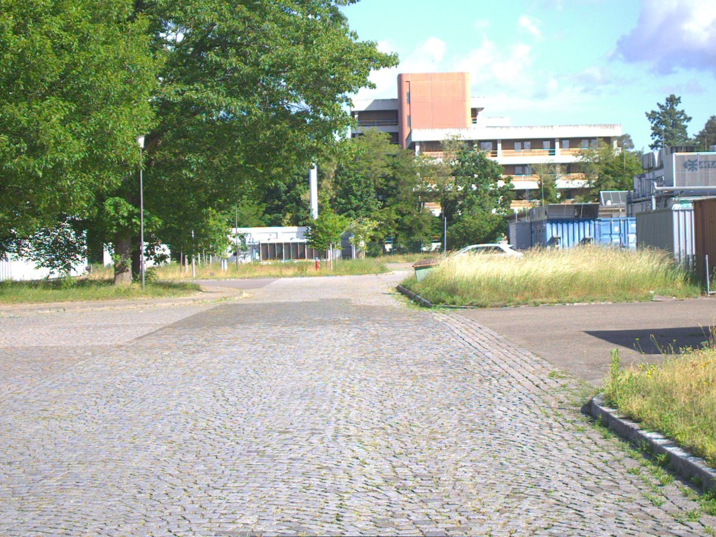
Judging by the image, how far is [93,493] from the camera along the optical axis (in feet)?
31.8

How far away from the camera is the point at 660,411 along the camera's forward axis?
41.3ft

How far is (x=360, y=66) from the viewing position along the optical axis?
5111 cm

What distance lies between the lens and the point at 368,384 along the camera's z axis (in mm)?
17264

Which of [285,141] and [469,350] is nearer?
[469,350]

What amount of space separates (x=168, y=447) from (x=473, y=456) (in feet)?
7.66

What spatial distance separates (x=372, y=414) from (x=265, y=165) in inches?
1667

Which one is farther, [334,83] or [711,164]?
[711,164]

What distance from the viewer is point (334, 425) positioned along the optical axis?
13259 millimetres

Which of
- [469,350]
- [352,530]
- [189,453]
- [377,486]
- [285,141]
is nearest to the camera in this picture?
[352,530]

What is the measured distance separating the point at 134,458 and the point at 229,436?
4.29 ft

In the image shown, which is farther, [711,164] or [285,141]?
[711,164]

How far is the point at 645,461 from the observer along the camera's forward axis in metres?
11.2

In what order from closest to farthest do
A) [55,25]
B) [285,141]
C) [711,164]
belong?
[55,25]
[285,141]
[711,164]

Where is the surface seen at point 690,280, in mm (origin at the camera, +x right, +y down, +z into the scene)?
(8612, 315, 39736)

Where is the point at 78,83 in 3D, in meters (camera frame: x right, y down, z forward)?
(-7.48, -4.92, 41.06)

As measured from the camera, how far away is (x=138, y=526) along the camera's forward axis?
333 inches

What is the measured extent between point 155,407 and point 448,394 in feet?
10.7

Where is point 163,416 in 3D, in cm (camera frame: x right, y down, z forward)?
(-179, 135, 1407)

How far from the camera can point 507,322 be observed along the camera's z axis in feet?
103

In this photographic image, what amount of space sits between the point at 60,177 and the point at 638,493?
106 ft

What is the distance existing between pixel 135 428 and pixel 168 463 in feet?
7.37

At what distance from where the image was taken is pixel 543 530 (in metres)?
8.44
